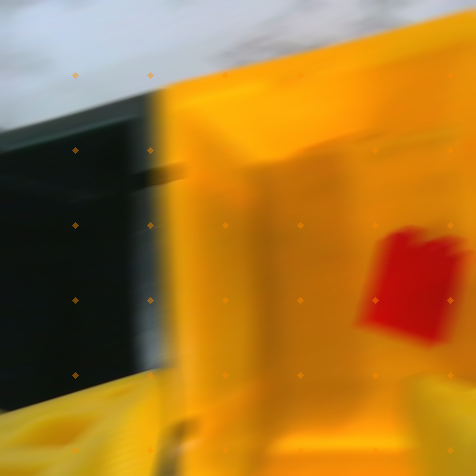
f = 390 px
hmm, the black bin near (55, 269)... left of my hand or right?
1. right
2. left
2
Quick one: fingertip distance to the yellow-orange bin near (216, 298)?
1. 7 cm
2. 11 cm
1
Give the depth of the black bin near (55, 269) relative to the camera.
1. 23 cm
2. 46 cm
1
